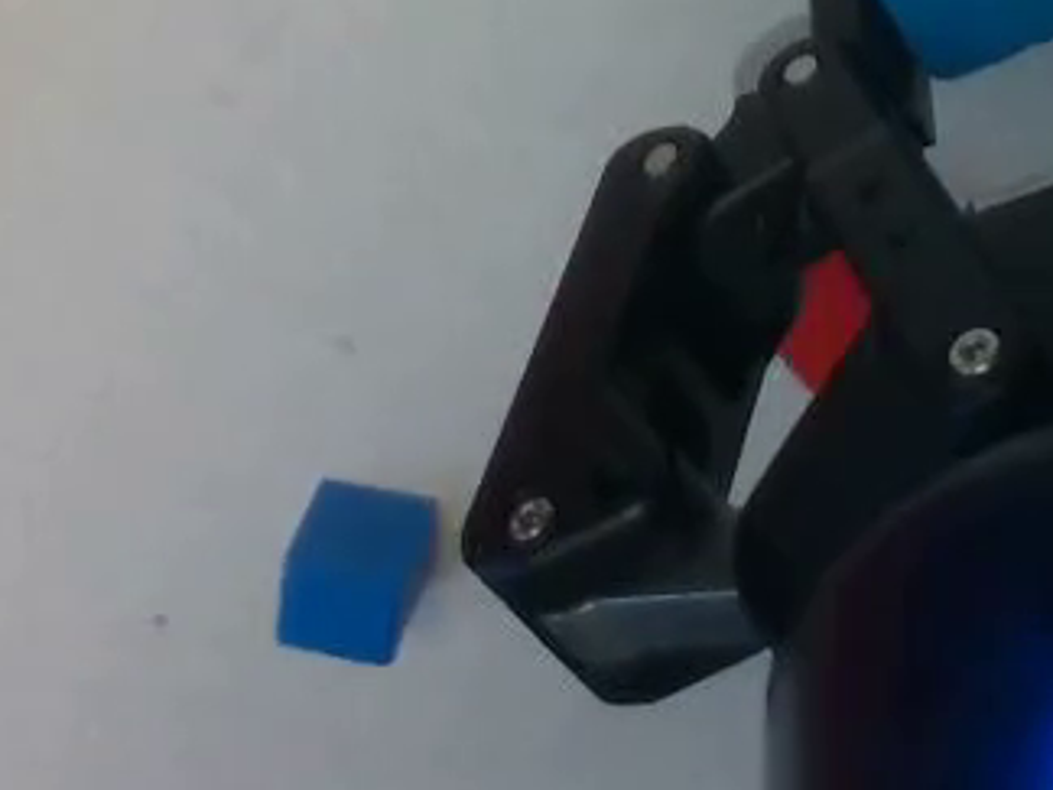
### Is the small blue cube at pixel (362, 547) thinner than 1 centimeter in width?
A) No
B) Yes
A

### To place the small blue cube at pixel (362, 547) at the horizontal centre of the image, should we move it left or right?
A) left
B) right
B

